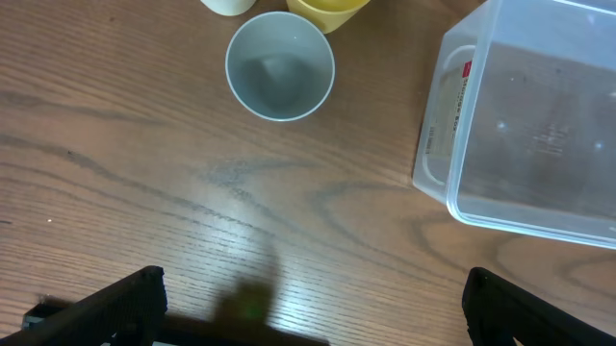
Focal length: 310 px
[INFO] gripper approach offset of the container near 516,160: 9.4 in
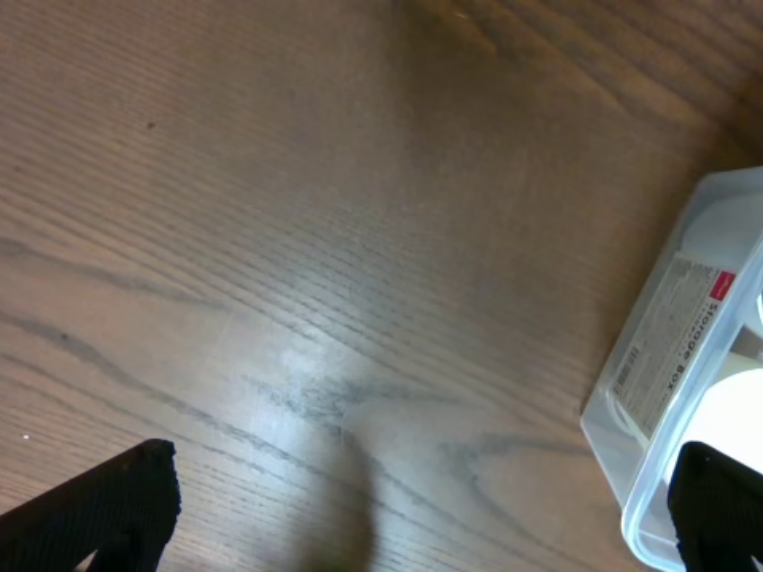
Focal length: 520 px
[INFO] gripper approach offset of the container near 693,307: 5.0 in
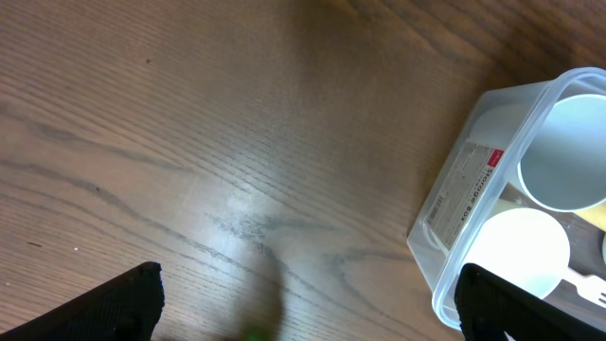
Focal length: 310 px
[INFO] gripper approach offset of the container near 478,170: 4.9 in
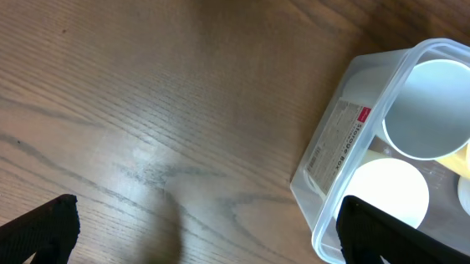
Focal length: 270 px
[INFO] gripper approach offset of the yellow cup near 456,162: 4.4 in
